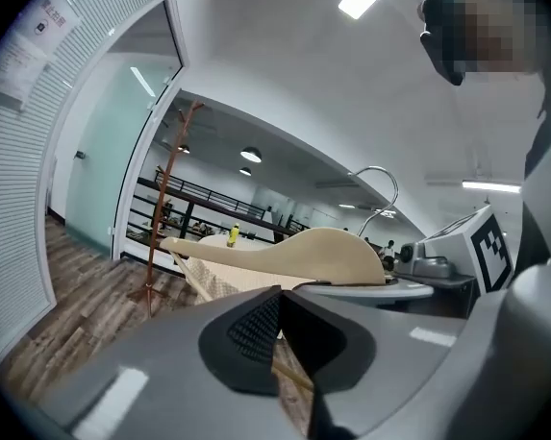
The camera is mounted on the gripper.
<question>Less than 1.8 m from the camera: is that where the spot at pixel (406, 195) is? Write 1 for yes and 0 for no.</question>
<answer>0</answer>
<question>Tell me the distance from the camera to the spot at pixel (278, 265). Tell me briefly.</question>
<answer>It's 0.13 m away.</answer>
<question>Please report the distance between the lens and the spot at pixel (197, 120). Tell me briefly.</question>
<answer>Close to 4.77 m.</answer>
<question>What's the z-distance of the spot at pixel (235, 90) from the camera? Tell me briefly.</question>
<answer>About 1.47 m.</answer>
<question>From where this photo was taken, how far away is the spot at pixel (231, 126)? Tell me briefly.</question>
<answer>4.61 m.</answer>
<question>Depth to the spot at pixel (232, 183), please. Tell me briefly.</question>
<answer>About 7.36 m.</answer>
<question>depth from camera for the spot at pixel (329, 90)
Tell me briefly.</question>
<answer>It's roughly 1.77 m from the lens.</answer>
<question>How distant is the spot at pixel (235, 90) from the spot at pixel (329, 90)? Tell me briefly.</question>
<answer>It's about 1.47 m.</answer>
